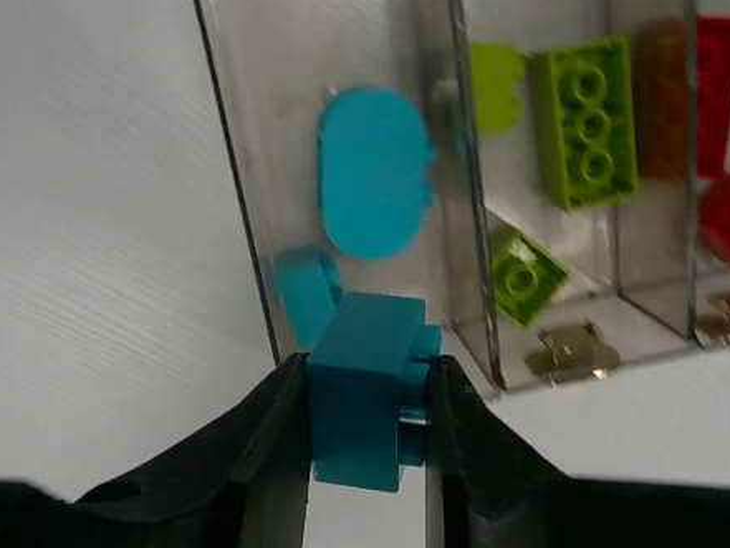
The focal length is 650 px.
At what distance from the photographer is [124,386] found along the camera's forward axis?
0.285m

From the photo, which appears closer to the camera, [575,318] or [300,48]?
[300,48]

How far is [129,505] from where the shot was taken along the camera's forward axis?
2.60 inches

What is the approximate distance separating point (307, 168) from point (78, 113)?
8.9 cm

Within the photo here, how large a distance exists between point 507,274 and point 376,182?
6.9 cm

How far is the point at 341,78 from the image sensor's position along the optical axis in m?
0.258

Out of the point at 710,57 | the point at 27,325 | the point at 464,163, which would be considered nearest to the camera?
the point at 464,163

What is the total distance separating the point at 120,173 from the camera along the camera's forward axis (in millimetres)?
260

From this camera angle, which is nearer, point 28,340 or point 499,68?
point 499,68

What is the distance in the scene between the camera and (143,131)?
25.7 centimetres

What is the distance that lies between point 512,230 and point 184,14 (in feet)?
0.502

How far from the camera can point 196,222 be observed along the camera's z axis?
0.269 metres

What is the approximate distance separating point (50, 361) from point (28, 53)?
0.407ft

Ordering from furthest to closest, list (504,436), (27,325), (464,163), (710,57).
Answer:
(27,325), (710,57), (464,163), (504,436)

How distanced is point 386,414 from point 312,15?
0.178 metres

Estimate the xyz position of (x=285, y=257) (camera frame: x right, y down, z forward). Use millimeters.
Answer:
(-33, -7, 271)

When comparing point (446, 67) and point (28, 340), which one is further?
point (28, 340)

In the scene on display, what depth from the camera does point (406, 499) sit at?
319 mm

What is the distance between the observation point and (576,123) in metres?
0.252

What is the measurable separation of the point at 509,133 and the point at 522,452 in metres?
0.205

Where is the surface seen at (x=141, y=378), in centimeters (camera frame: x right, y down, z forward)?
(-9.8, 4.6, 28.5)

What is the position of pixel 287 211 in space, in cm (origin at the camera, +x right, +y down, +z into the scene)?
(-3.2, -2.6, 27.1)

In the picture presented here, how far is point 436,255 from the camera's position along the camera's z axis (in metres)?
0.284
